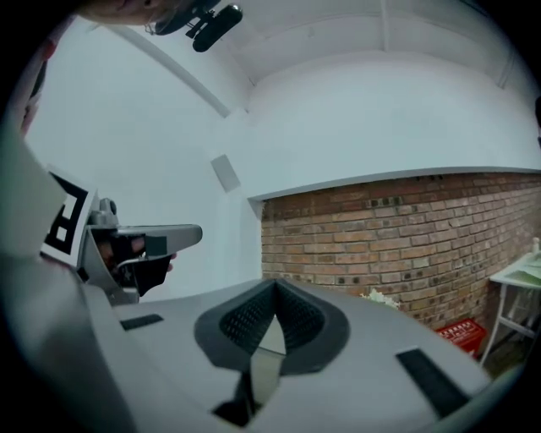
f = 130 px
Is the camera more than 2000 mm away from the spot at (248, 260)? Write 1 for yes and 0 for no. 0
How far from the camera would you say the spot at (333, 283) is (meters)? 0.617 m from the camera.
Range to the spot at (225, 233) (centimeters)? The camera is 76.6 cm from the spot at (225, 233).
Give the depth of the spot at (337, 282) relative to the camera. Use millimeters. Roughly 608 mm.
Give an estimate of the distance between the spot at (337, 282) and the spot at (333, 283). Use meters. Approximately 0.024 m.
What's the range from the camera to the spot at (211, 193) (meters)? 0.742 m or so.
